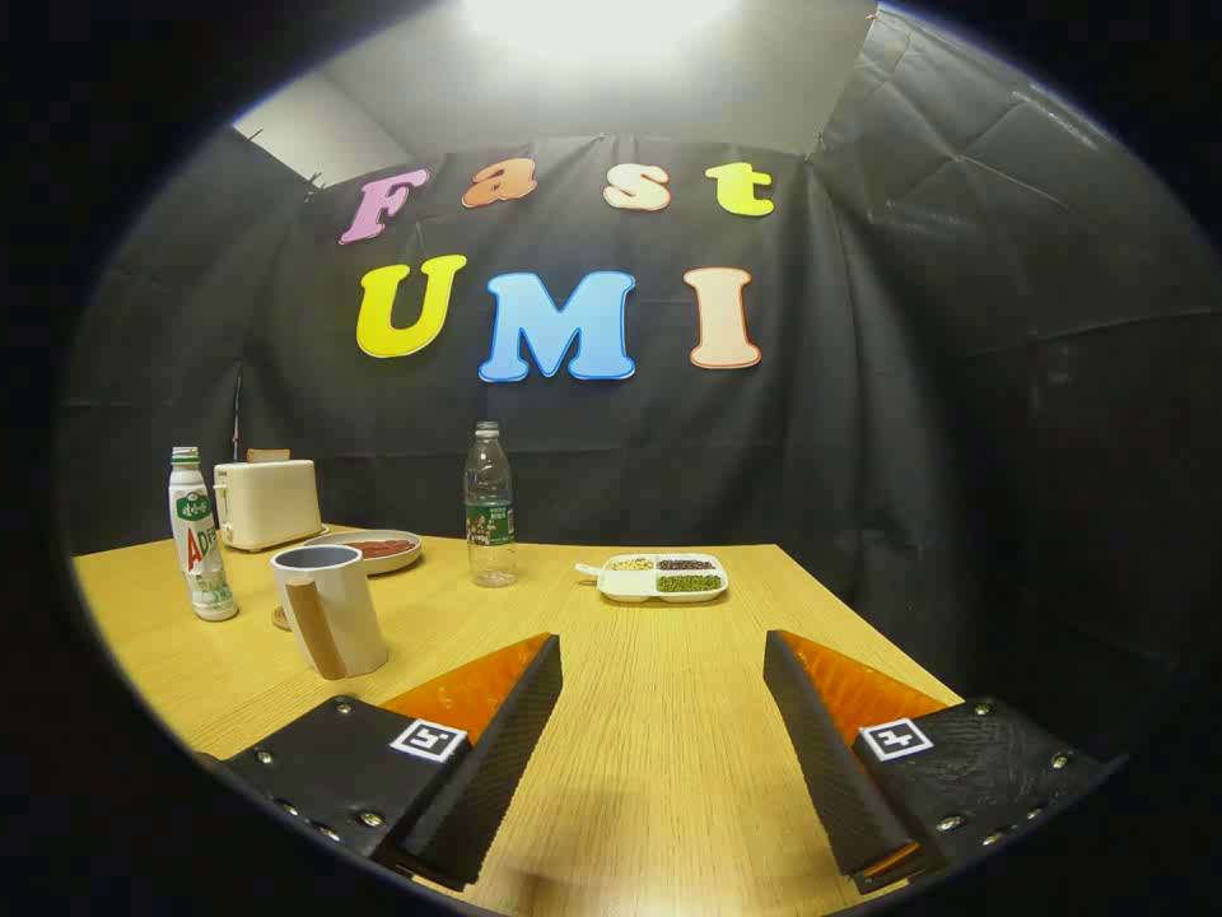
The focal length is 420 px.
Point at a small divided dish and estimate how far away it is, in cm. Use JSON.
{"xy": [624, 583], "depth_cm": 44.4}
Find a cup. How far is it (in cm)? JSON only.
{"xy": [330, 590], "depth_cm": 21.4}
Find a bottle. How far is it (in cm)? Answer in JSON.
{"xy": [488, 479], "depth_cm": 46.9}
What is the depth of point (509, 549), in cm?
49.7
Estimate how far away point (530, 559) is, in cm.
61.3
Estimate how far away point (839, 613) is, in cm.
39.8
